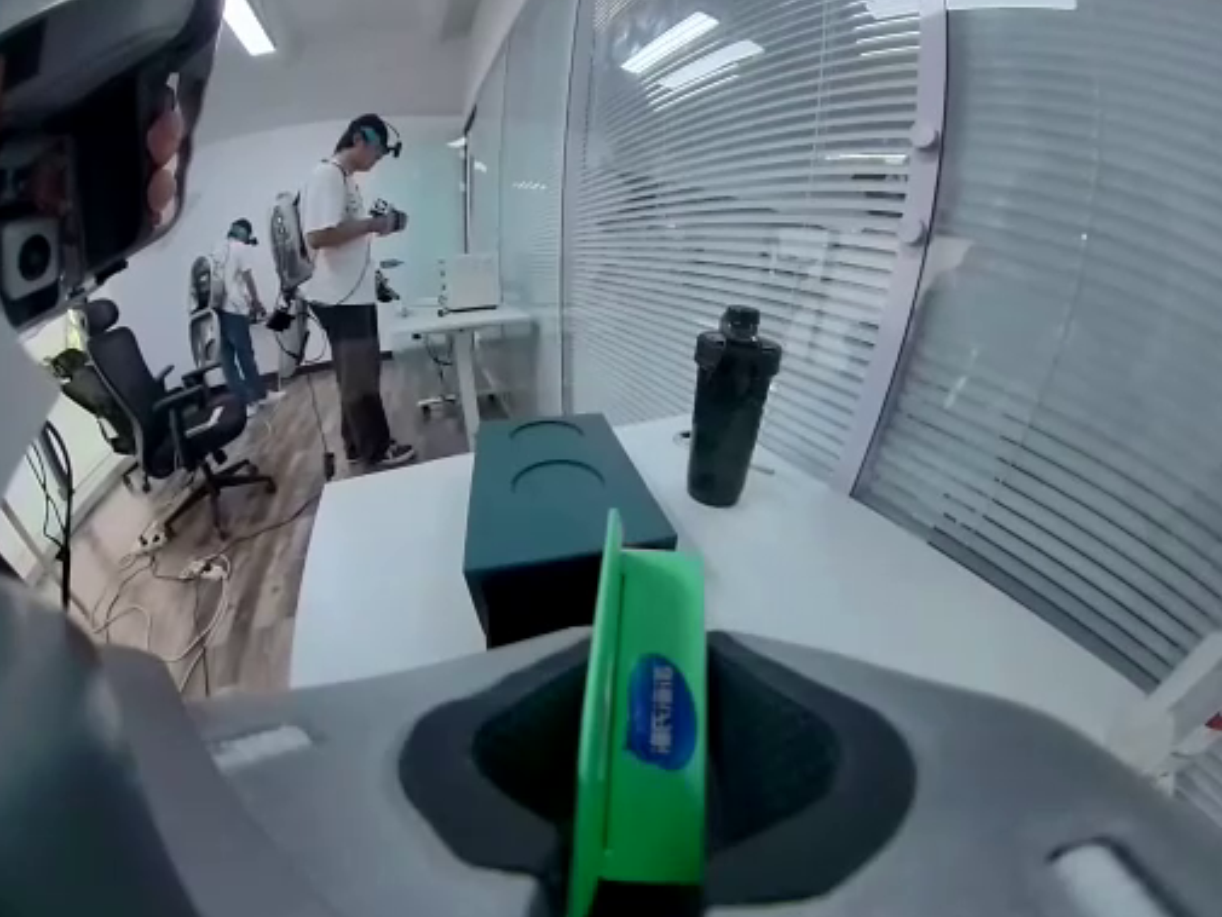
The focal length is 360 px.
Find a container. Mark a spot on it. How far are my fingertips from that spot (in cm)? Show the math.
Where the fingertips would meet: pixel (629, 625), depth ~ 10.7 cm
Container: pixel (562, 502), depth ~ 28.9 cm
Ahead = object depth - fingertip depth = 28.9 - 10.7 = 18.2 cm
Right of the fingertips ~ -6.5 cm
Down from the fingertips ~ -1.4 cm
Total distance = sqrt(ahead**2 + right**2 + down**2) = sqrt(18.2**2 + (-6.5)**2 + (-1.4)**2) = 19.4 cm
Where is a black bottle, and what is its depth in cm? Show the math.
Position in the image: (724, 414)
Edges: (728, 507), (741, 305)
Apparent size = sqrt((741 - 728)**2 + (507 - 305)**2) = 202 px
Real size ~ 21.9 cm
Depth = focal length * real size / apparent size = 360 * 21.9 / 202 = 39.0 cm
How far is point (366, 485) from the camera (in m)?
0.381
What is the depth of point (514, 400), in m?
2.307
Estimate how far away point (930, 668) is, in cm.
22.7
